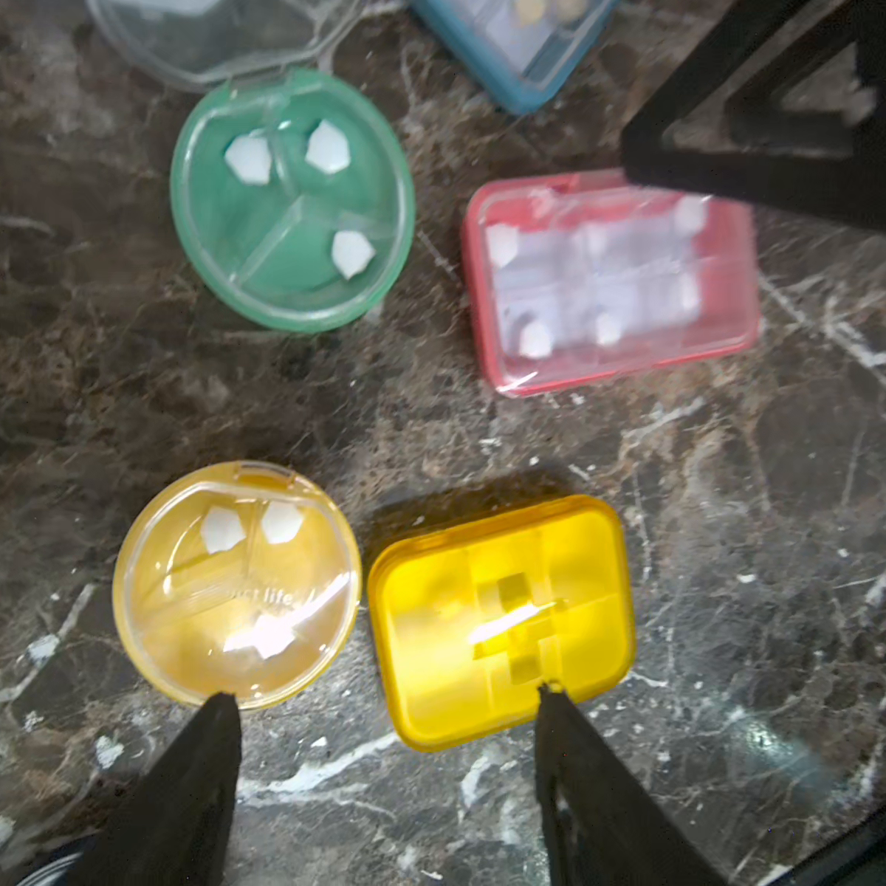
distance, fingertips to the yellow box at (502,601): 3.6 inches.
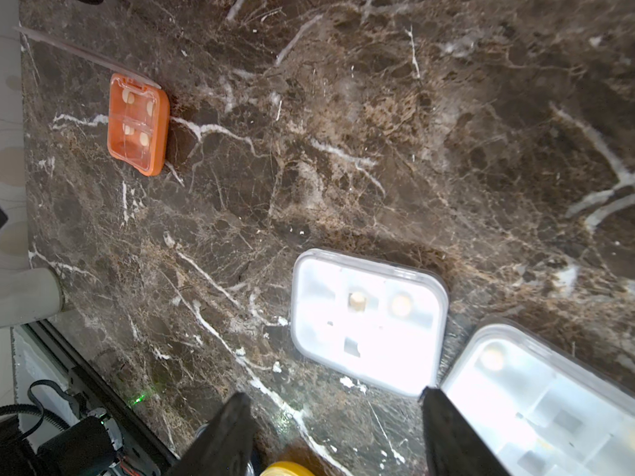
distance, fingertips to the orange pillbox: 10.8 inches.
